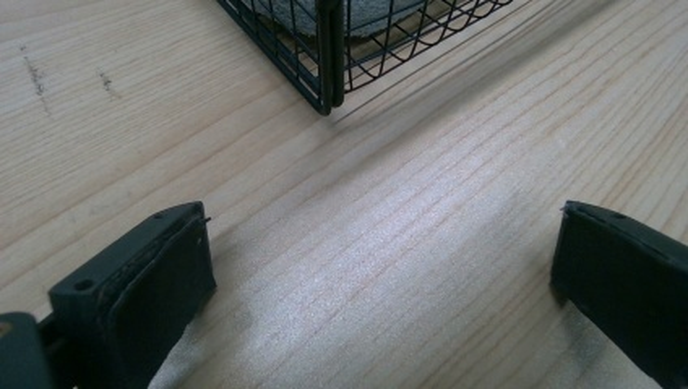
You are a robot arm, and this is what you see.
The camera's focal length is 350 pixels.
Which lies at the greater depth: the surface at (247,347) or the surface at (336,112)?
the surface at (336,112)
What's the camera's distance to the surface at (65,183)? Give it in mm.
112 mm
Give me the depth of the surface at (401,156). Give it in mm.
116 mm
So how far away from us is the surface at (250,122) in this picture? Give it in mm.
123 mm
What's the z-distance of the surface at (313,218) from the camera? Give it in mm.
106 mm
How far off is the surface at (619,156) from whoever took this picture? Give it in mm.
115 mm
